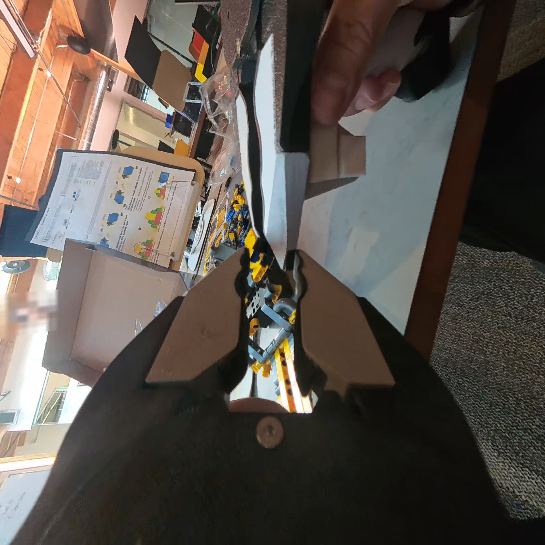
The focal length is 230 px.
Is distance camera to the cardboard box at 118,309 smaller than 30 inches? Yes.
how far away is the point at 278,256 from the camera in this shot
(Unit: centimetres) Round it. 13 centimetres.
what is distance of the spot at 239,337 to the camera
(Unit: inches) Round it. 3 inches.
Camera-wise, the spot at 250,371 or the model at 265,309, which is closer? The model at 265,309.
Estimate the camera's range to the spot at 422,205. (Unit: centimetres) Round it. 13 centimetres.
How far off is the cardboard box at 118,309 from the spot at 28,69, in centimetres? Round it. 620 centimetres.
